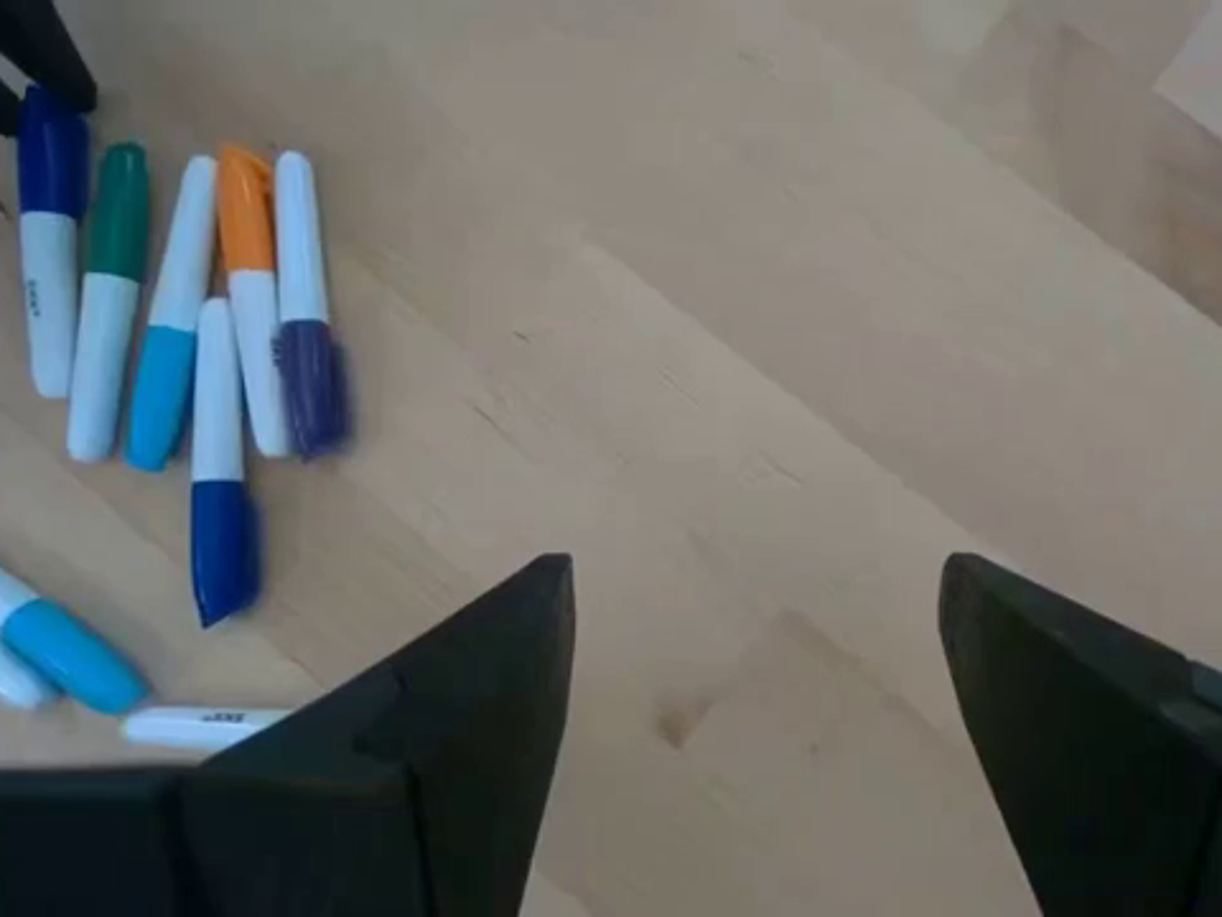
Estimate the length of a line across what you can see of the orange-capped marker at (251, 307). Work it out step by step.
Actual size ≈ 8.7 cm
Opposite edges: (241, 147), (262, 455)
Apparent size = √((262 − 241)² + (455 − 147)²) = 309 px
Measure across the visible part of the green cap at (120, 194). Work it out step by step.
Actual size ≈ 3.7 cm
Opposite edges: (116, 272), (124, 142)
Apparent size = √((124 − 116)² + (272 − 142)²) = 130 px
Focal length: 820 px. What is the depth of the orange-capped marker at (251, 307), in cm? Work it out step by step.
Depth = focal length × actual size / apparent size = 820 × 8.7 / 309 = 23.1 cm
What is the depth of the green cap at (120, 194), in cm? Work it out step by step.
Depth = focal length × actual size / apparent size = 820 × 3.7 / 130 = 23.3 cm
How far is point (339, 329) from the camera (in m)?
0.230
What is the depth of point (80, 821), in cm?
3.3
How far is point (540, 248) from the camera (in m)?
0.234
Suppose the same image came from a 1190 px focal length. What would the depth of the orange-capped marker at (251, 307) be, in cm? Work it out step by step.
Depth = focal length × actual size / apparent size = 1190 × 8.7 / 309 = 33.5 cm
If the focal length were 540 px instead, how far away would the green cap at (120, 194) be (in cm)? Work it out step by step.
Depth = focal length × actual size / apparent size = 540 × 3.7 / 130 = 15.4 cm
